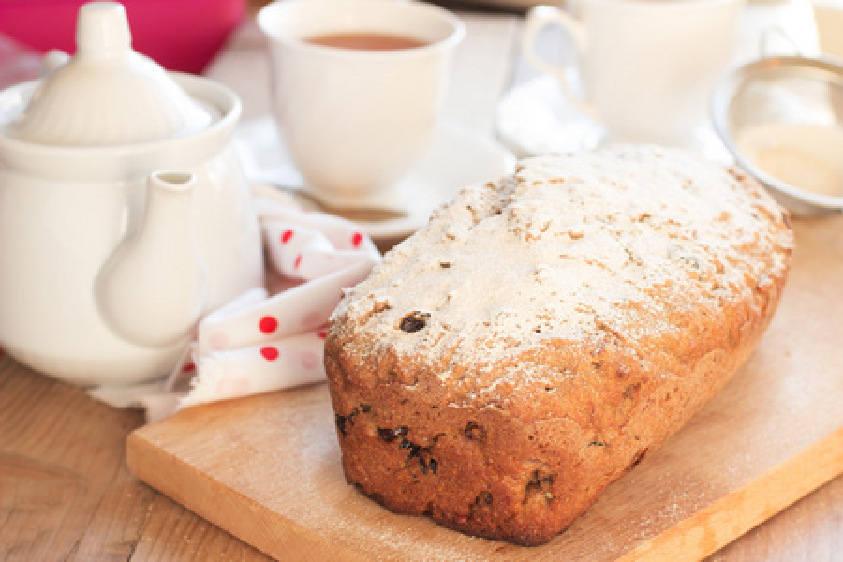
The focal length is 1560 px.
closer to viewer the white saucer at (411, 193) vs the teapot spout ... The teapot spout.
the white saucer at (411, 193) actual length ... 15cm.
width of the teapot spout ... 4cm.
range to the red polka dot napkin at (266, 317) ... 67cm.
